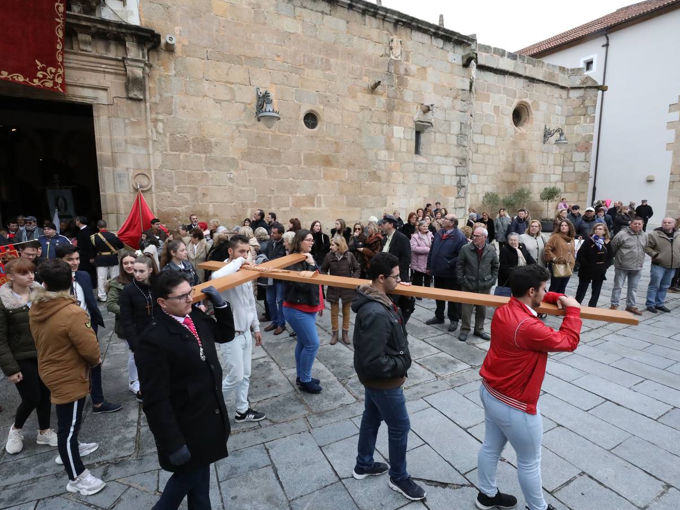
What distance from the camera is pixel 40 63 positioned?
6786mm

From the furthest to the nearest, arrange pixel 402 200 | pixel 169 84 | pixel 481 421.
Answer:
pixel 402 200
pixel 169 84
pixel 481 421

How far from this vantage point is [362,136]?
1072 cm

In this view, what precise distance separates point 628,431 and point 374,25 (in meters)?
11.0

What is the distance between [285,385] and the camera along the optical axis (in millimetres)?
4381

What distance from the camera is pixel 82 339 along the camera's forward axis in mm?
2757

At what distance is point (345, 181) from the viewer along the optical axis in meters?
10.7

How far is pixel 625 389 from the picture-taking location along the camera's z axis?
4209 millimetres

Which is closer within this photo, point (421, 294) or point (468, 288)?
point (421, 294)

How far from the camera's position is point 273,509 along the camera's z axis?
263 centimetres

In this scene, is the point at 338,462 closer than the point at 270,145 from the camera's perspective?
Yes

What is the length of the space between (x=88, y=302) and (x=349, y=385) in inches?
117

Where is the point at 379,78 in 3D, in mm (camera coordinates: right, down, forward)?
(1192, -5223, 10765)

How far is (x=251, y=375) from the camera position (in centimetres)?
467

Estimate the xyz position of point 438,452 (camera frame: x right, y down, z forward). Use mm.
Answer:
(871, 1734, 3187)

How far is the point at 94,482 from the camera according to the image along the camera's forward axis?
279 centimetres

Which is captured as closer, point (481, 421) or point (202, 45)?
point (481, 421)

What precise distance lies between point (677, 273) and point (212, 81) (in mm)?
12386

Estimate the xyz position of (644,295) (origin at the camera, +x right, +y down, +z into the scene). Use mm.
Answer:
(6910, 918, 8156)

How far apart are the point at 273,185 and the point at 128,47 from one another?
4.14 m

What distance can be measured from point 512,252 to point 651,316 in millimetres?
3484

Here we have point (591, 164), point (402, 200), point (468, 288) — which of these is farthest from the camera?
point (591, 164)

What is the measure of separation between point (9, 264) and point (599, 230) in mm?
8284
